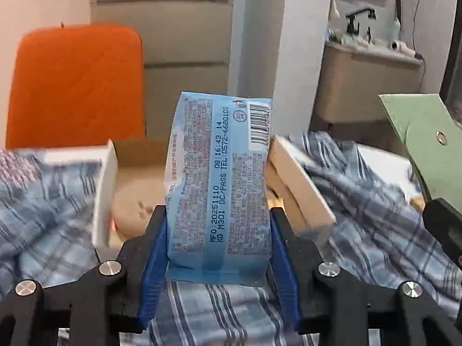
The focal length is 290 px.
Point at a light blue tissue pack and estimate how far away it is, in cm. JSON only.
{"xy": [215, 196], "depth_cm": 10.9}
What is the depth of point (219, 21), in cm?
100.2
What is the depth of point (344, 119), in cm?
147.4
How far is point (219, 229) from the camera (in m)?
0.104
